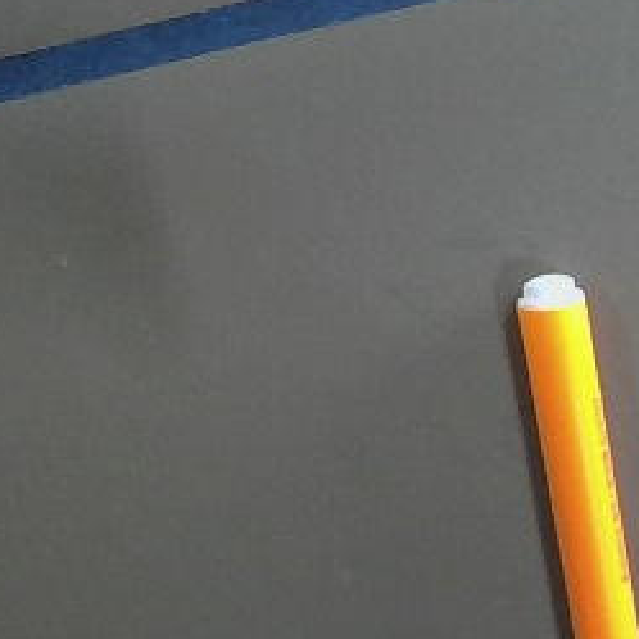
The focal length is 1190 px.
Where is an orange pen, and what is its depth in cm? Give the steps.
Location: (555, 332)
Edges: (561, 554), (624, 543)
Size in pixels = sqrt((624 - 561)**2 + (554 - 543)**2) = 64 px
Real size ~ 1.5 cm
Depth = focal length * real size / size in pixels = 1190 * 1.5 / 64 = 27.9 cm
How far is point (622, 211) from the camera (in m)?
0.287
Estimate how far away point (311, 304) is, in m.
0.287
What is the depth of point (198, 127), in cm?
28.3
